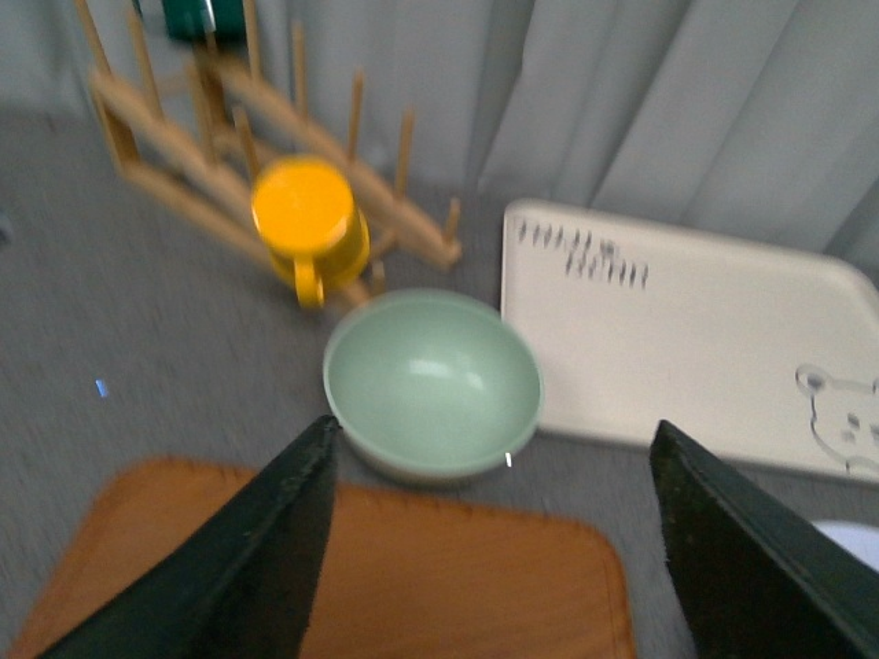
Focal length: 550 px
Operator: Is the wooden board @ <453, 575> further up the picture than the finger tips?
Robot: no
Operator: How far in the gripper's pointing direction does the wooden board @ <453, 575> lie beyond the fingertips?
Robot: 11.6 cm
